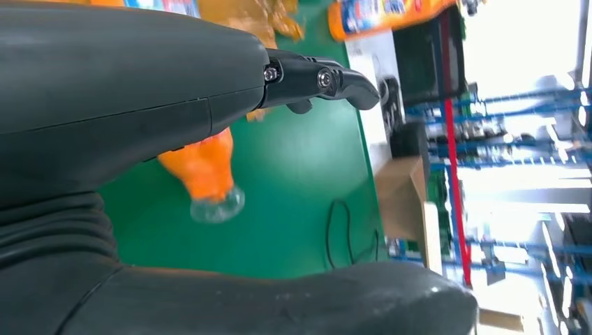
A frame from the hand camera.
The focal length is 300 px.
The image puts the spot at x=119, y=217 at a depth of 0.275 m.
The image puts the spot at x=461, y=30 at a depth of 1.525 m.
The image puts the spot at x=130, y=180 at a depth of 0.288 m.
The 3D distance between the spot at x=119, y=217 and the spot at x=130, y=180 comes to 0.036 m.
